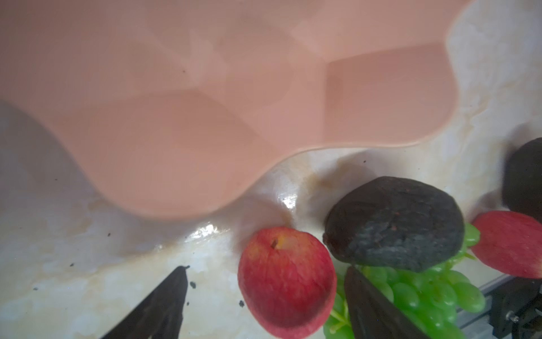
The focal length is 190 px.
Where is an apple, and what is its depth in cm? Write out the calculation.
Location: (286, 278)
Opposite edges: (238, 272), (334, 295)
Size in the image = √((334 - 238)² + (295 - 272)²) = 99 px
True size ≈ 5.3 cm
Distance from the camera = focal length · true size / size in the image = 190 · 5.3 / 99 = 10.2 cm
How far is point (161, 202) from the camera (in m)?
0.050
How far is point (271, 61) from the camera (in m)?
0.095
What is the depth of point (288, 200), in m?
0.138
